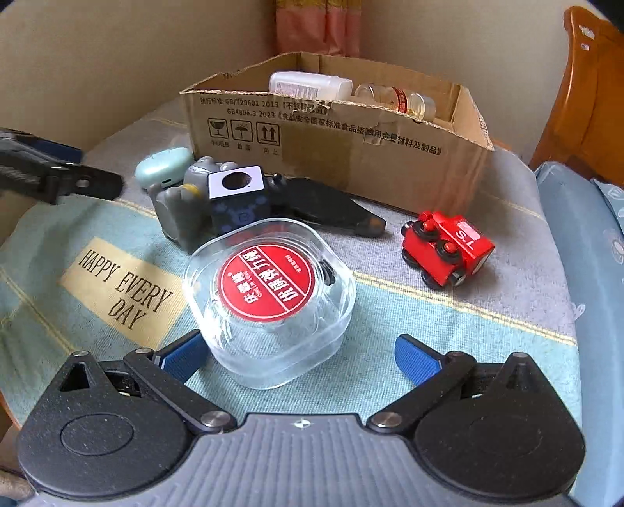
From the red toy train at [447, 249] to the red label at [269, 300] it is 109 millimeters.
As the crow flies, the dark cube at [238, 199] to the cardboard box at [335, 155] is 87 millimeters.
Measured across, the red label comes to 44 millimeters.
